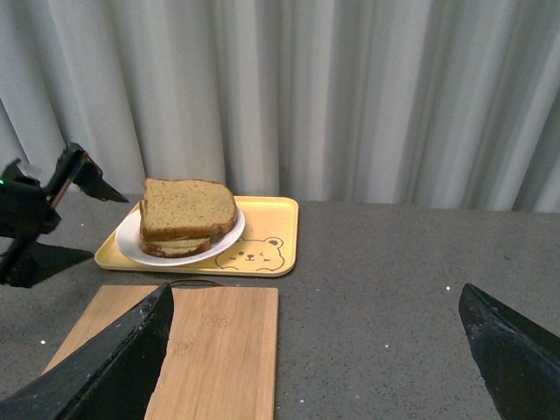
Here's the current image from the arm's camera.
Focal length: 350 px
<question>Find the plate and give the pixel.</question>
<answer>[132, 244]</answer>
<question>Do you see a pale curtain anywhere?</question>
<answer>Yes.</answer>
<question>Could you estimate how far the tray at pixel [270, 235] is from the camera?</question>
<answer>Approx. 60.0 cm.</answer>
